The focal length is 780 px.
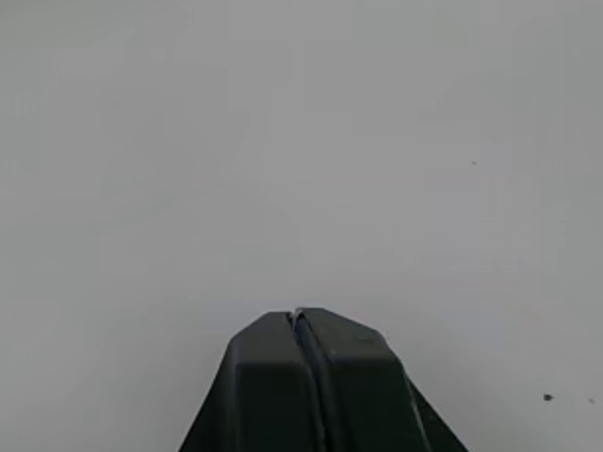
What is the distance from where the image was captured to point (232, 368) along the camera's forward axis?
0.074 meters

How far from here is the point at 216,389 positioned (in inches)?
3.03

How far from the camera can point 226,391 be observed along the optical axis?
7.4 centimetres

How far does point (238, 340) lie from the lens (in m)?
0.081

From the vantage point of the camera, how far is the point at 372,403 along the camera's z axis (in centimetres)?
6.9

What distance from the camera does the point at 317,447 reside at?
6.7cm

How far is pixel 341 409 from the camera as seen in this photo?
68mm

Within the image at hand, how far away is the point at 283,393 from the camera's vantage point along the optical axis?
2.77 inches

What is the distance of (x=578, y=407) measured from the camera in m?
0.102
